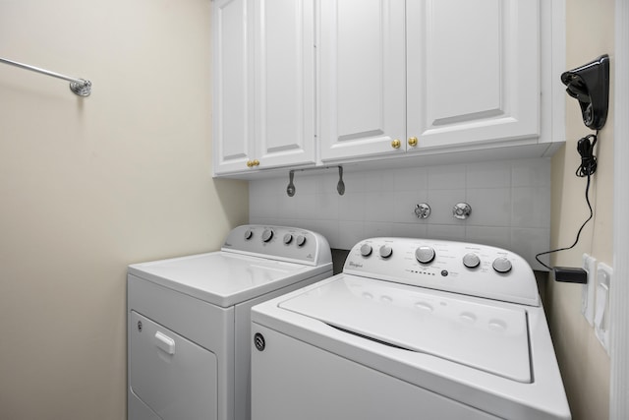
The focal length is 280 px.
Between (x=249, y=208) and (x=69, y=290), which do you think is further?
(x=249, y=208)

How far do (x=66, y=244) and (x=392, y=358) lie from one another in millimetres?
1376

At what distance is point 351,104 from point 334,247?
781mm

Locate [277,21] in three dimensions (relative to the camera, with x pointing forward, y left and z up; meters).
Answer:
(1.34, 0.18, 0.91)

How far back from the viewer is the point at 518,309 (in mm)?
848

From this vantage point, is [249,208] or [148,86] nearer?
[148,86]

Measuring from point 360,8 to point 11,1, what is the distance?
1334mm

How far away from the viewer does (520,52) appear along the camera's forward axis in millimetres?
809

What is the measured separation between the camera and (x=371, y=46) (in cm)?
107

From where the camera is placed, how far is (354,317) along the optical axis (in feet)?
2.54

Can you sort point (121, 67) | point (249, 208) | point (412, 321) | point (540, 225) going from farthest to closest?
1. point (249, 208)
2. point (121, 67)
3. point (540, 225)
4. point (412, 321)

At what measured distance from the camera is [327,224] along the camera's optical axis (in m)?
1.59

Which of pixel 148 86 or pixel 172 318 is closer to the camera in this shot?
pixel 172 318

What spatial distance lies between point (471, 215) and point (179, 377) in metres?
1.34

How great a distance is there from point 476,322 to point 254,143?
4.02 feet

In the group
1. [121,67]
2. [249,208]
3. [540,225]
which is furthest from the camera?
[249,208]

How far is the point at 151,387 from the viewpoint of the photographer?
46.9 inches

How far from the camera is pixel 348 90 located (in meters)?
1.14

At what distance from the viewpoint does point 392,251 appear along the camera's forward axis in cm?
116

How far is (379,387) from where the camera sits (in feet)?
1.94

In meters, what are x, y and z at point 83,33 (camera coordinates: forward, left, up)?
(1.22, 1.02, 0.78)

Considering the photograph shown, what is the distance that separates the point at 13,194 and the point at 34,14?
28.5 inches

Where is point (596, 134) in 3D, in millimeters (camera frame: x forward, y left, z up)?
(558, -568, 153)
